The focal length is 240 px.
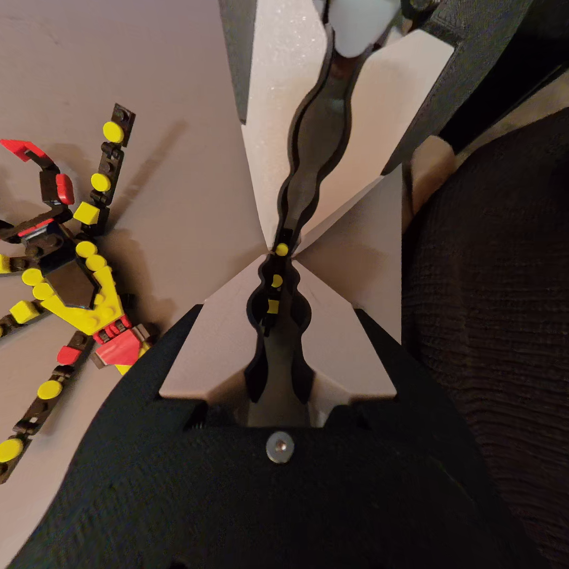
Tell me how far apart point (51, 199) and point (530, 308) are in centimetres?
25.8

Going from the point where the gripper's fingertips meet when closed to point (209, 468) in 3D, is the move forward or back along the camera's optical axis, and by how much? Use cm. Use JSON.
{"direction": "back", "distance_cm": 10.6}

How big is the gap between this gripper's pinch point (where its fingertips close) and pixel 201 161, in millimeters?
84

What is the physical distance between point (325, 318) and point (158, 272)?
10.3 centimetres

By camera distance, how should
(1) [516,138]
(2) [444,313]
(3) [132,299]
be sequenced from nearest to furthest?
1. (3) [132,299]
2. (2) [444,313]
3. (1) [516,138]

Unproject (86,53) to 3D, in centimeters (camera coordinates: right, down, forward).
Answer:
(-12.3, -14.4, 14.9)

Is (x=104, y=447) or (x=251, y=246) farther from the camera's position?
(x=251, y=246)

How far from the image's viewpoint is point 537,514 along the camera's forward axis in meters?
0.124

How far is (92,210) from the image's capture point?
119 mm

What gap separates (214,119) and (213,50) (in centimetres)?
5.4

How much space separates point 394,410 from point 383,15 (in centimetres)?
13.1

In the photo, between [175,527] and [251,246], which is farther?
[251,246]

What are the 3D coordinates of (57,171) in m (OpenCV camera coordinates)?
(-0.118, -0.059, 0.124)

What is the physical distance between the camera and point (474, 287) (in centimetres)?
15.2

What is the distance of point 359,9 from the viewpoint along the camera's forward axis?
0.085 m

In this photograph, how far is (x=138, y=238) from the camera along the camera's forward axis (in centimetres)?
14.0

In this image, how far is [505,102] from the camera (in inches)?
10.59

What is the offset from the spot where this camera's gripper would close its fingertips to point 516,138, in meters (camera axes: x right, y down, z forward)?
(0.168, -0.091, 0.020)

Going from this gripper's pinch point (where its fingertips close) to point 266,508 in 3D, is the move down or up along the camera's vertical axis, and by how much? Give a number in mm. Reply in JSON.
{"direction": "down", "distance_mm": 54}

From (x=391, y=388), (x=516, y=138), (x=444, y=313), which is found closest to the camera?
(x=391, y=388)

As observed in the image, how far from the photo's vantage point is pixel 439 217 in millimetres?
168

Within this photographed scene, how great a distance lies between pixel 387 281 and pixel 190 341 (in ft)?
0.457

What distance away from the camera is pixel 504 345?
0.139 metres

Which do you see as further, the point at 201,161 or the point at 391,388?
the point at 201,161

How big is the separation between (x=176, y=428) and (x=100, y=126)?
0.178 m

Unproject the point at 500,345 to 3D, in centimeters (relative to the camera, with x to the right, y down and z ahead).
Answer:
(12.7, 3.6, 14.0)

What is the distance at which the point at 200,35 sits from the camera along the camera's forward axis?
0.551ft
